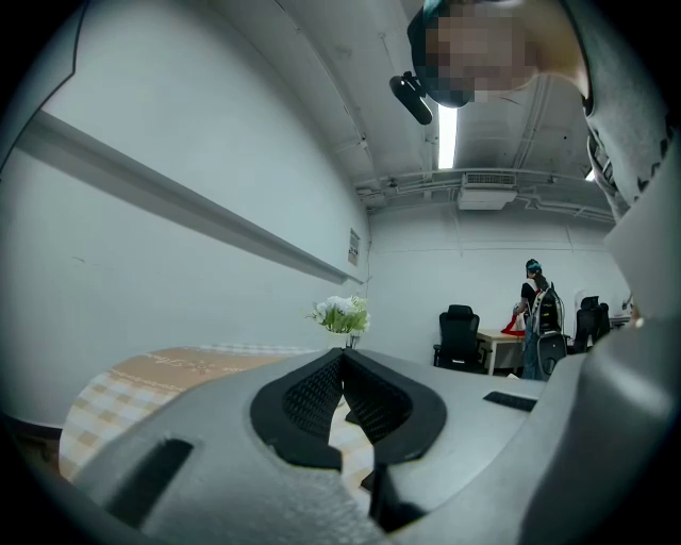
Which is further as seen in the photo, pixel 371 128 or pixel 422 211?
pixel 422 211

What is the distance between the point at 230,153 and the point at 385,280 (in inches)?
110.20

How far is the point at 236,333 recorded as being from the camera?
977 mm

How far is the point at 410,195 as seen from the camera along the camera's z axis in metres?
2.963

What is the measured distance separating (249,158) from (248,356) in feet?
3.954

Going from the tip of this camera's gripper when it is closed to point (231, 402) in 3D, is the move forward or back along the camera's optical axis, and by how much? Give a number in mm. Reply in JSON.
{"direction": "back", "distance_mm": 60}

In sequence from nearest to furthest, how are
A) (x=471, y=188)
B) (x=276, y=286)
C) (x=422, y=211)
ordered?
(x=276, y=286), (x=471, y=188), (x=422, y=211)

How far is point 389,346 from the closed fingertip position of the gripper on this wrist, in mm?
2965

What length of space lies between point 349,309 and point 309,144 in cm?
184.6

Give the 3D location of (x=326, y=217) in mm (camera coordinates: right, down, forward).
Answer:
(-171, -596, 1796)

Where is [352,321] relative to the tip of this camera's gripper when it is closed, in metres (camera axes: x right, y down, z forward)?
(0.023, 0.083, 0.290)

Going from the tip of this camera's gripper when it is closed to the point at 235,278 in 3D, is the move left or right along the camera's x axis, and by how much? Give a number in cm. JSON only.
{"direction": "left", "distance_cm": 74.5}

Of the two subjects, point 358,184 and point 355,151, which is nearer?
point 355,151

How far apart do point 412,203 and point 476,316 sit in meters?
2.329

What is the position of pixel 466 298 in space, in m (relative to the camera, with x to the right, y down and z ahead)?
(2.124, 0.500, 2.279)

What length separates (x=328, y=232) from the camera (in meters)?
1.847

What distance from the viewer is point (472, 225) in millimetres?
2412

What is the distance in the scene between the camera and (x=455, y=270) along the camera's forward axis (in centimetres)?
243.4

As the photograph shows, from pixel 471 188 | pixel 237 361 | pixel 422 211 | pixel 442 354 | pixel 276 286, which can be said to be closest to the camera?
pixel 237 361

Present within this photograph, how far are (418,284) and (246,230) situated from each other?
8.759 feet

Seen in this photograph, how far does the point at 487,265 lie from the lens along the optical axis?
2.207 m

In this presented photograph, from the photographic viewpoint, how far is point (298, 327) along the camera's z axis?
1.572 m

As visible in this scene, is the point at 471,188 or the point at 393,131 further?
the point at 471,188

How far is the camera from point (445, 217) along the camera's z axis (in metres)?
2.649

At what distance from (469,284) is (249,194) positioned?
3.214 metres

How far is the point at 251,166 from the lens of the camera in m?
0.916

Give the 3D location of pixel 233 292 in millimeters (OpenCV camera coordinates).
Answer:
(-745, 161, 986)
